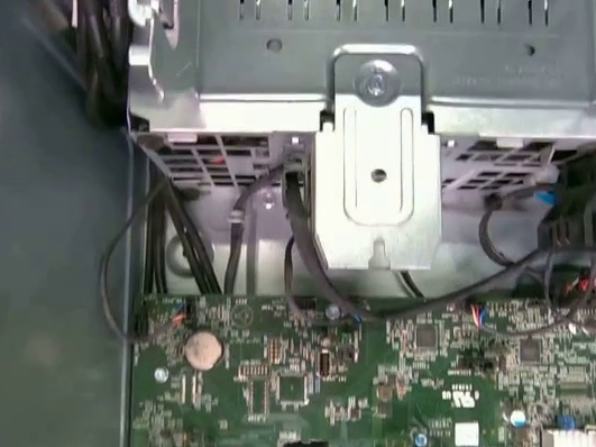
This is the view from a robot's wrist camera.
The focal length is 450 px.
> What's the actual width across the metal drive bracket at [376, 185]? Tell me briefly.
The breadth of the metal drive bracket at [376, 185] is about 4.8 cm.
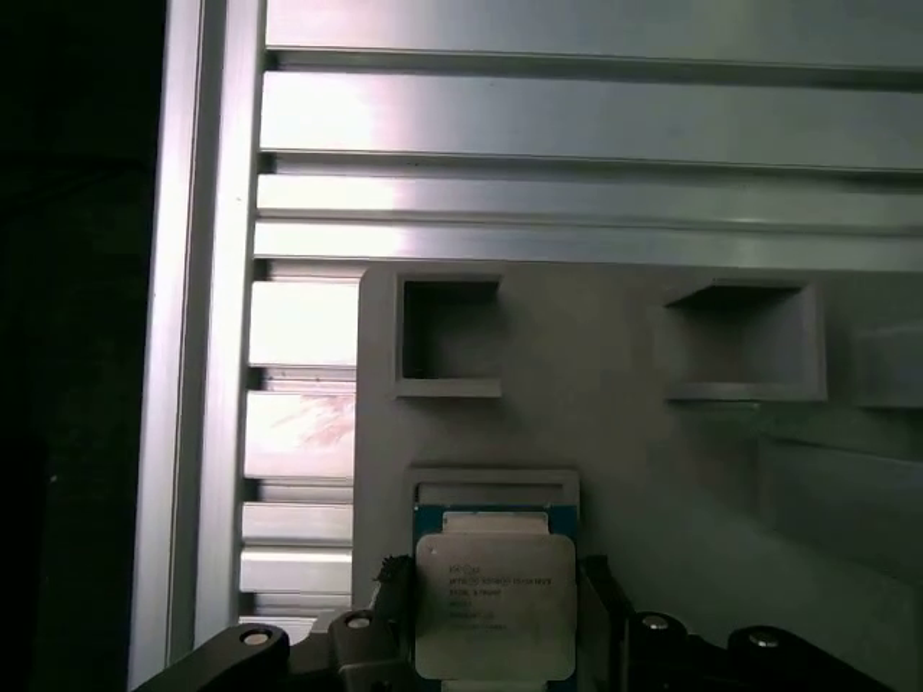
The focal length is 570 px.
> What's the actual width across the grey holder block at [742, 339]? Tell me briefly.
The breadth of the grey holder block at [742, 339] is about 3.5 cm.
